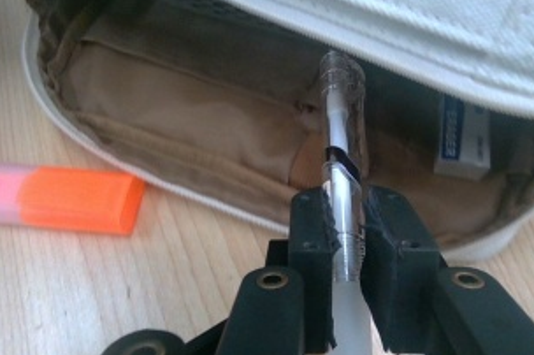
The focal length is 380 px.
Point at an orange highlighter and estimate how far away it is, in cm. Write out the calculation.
Location: (67, 199)
Endpoints: (37, 225), (42, 167)
Size in pixels = sqrt((42 - 37)**2 + (225 - 167)**2) = 58 px
True size ~ 2.2 cm
Depth = focal length * true size / size in pixels = 380 * 2.2 / 58 = 14.4 cm
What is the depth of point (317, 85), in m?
0.159
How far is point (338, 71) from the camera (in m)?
0.120
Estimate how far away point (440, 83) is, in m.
0.087
